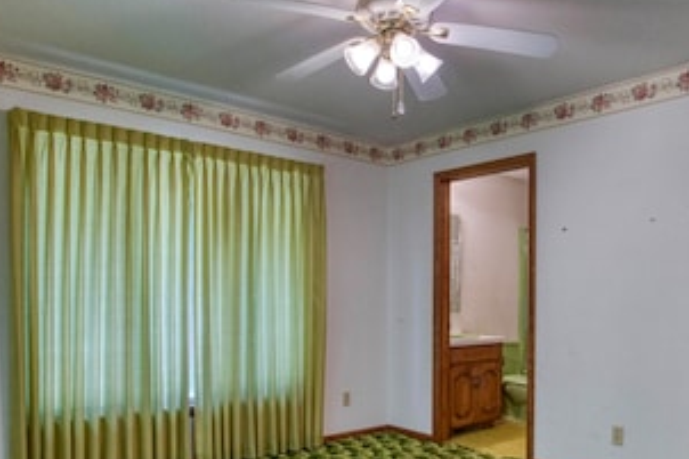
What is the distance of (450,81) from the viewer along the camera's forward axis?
349 cm

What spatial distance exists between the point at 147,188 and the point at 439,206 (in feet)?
6.98

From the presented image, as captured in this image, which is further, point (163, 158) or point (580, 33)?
point (163, 158)

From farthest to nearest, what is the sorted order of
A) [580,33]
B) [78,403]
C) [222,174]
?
[222,174] → [78,403] → [580,33]

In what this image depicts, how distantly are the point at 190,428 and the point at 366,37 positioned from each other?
2.61 m

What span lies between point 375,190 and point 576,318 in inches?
81.6

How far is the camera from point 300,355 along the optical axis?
420cm

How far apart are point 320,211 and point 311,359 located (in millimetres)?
1116

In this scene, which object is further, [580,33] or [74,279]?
[74,279]

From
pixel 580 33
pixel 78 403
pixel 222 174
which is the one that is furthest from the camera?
pixel 222 174

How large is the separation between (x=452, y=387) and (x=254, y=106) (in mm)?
2587

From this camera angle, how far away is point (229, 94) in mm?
3951

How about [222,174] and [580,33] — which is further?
[222,174]

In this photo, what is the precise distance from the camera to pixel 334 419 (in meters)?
4.47

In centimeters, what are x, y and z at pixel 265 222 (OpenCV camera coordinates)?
(-53, -2, 417)

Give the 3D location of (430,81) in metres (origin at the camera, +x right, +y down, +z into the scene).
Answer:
(0.40, -0.64, 2.65)

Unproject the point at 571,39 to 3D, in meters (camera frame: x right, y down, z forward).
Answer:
(1.15, -0.92, 2.92)

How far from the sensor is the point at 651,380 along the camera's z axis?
10.1 feet

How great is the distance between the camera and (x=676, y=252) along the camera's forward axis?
3.07 metres

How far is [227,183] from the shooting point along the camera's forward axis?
4040mm

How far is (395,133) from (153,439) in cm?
283

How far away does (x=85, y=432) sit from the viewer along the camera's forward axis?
3369mm

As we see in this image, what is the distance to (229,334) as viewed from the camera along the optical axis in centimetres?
393
